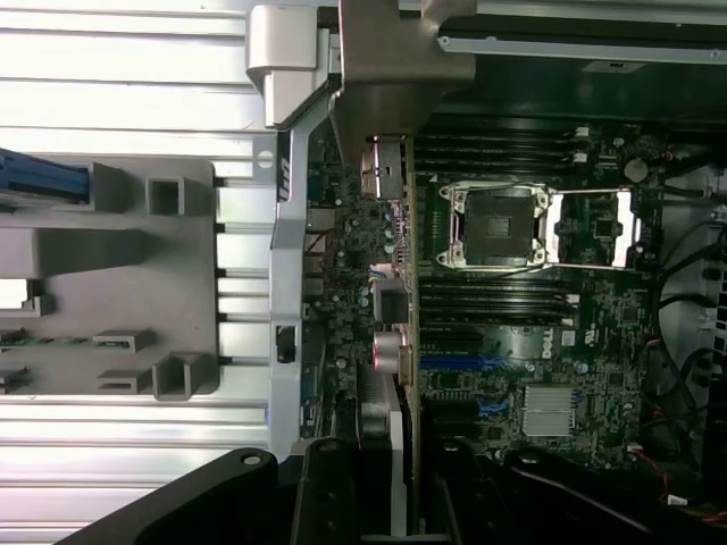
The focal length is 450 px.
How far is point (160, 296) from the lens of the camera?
0.391 m

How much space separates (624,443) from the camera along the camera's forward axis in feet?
1.302

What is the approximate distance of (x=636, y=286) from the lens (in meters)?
0.384

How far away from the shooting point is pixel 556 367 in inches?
15.30

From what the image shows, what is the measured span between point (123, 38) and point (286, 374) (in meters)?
0.333

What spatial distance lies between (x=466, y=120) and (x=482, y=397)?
236mm

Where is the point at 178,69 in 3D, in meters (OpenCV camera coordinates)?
(-0.156, -0.177, 0.377)

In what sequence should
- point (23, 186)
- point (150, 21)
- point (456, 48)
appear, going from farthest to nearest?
point (150, 21), point (23, 186), point (456, 48)

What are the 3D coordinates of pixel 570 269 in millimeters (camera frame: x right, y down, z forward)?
(178, -7, 380)

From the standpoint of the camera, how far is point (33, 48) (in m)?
0.375

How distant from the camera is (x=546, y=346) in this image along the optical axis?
15.22 inches

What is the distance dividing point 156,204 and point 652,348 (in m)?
0.430

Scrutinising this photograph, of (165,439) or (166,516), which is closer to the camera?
(166,516)

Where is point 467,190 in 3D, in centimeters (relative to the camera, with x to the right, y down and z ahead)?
(8.7, -7.3, 37.1)

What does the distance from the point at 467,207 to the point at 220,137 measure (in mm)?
219

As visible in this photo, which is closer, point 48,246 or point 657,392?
point 48,246

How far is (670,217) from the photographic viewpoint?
387 millimetres

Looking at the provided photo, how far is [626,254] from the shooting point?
0.332 m

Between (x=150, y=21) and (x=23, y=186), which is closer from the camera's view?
(x=23, y=186)

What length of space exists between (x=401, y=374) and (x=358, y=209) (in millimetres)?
257

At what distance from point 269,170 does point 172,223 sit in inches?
3.77

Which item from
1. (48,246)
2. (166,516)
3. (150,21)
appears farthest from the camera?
(150,21)

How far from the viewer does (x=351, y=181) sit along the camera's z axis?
370 mm
